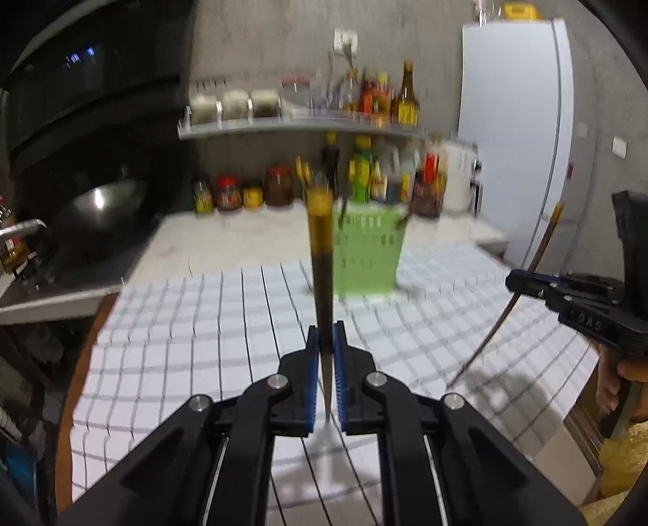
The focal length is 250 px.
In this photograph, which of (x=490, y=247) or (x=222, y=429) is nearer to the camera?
(x=222, y=429)

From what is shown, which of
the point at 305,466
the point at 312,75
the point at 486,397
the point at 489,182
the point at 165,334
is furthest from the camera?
the point at 489,182

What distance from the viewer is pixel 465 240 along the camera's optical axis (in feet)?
2.177

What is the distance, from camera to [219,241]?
58.8 cm

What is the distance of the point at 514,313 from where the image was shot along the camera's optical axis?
0.385m

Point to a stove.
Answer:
(74,259)

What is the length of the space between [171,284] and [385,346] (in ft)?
1.328

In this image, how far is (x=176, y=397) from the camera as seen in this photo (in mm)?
235

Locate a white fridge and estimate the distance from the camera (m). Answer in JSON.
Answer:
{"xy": [514, 134], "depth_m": 0.603}

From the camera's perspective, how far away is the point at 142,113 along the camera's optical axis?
0.496 metres

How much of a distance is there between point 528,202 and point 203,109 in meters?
1.090

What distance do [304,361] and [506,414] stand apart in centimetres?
31.4

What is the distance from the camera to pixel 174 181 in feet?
2.244

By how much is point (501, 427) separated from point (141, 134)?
1069 mm

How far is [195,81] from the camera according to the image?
53.2 centimetres

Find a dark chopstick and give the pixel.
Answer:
[321,259]

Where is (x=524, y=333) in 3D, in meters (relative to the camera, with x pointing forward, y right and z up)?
(0.338, 0.369, -0.111)

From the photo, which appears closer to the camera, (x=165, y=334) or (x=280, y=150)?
(x=165, y=334)

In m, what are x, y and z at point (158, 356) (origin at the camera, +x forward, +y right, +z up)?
(0.279, -0.232, -0.117)

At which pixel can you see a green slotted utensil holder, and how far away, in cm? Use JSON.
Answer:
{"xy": [367, 255], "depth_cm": 38.3}

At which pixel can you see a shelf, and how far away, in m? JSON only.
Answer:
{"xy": [284, 126], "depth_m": 0.601}

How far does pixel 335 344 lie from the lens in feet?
0.351

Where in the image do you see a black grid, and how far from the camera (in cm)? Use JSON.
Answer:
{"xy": [203, 324], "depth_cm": 34.0}
